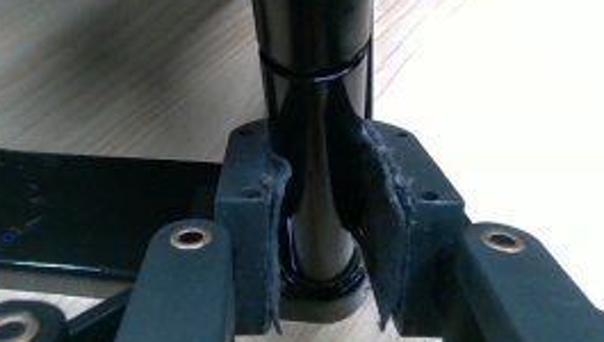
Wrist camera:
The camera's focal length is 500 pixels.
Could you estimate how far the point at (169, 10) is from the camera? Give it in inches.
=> I'd estimate 8.2 in.
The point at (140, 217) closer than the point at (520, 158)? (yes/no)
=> yes
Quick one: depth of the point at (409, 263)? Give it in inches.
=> Around 3.1 in.
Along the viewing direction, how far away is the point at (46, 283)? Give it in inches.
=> I'd say 4.2 in.
